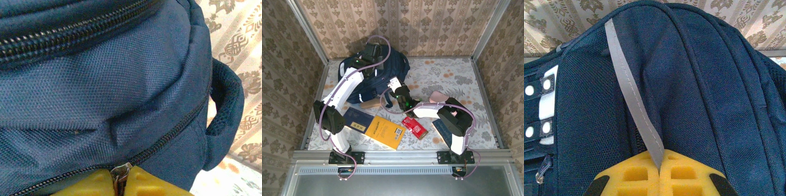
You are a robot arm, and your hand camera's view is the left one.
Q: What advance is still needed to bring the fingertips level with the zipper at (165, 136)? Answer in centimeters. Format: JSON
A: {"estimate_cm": 1.0}
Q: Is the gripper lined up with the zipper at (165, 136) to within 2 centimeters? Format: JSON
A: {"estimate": false}
